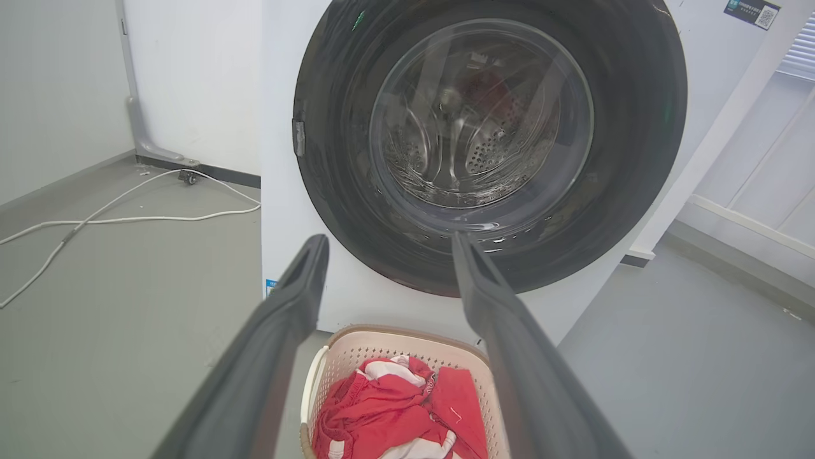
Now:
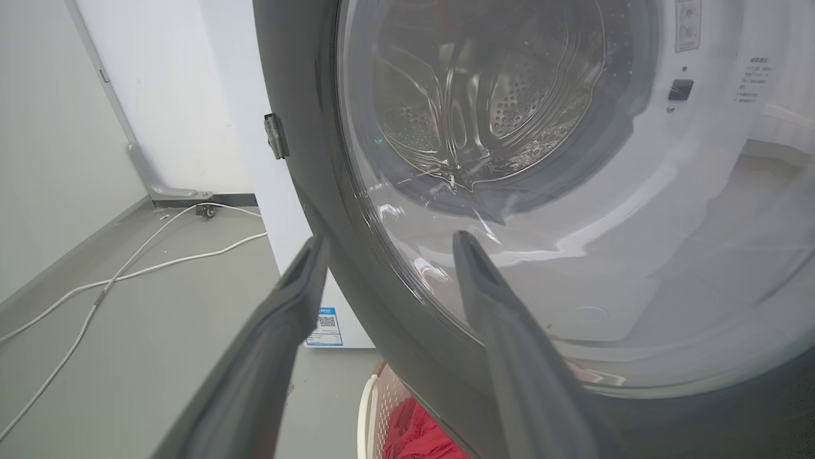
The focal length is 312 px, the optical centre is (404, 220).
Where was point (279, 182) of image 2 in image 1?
[290, 174]
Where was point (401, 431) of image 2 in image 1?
[336, 400]
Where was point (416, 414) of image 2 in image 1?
[352, 389]
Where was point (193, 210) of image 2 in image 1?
[177, 174]
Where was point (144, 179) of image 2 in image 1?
[135, 133]
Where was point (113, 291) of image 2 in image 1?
[83, 233]
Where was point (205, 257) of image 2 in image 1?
[180, 220]
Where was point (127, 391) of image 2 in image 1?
[83, 327]
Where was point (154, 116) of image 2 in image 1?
[162, 78]
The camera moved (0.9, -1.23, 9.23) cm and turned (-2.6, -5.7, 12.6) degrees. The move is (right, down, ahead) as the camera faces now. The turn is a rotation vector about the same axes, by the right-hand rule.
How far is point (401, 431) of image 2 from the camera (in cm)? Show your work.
Same point in image 1: (336, 400)
Lens distortion: small
With the camera's turn undone = (336, 400) rotated by (2.6, 5.7, -12.6) degrees = (407, 387)
Shift in y = 387 - 431 = -44 px
Pixels from centre = 387 - 220 = 167 px
Depth = (focal length * move down - pixels from centre * move ahead) / shift = (312 * (-1.23) - 167 * 9.23) / (-44) = (-383.76 - 1541.41) / (-44) = -1925.17 / (-44) = 43.8 cm
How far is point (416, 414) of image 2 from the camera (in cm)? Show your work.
Same point in image 1: (352, 389)
Lens distortion: small
With the camera's turn undone = (352, 389) rotated by (2.6, 5.7, -12.6) degrees = (419, 374)
Shift in y = 374 - 414 = -40 px
Pixels from centre = 374 - 220 = 154 px
Depth = (focal length * move down - pixels from centre * move ahead) / shift = (312 * (-1.23) - 154 * 9.23) / (-40) = (-383.76 - 1421.42) / (-40) = -1805.18 / (-40) = 45.1 cm
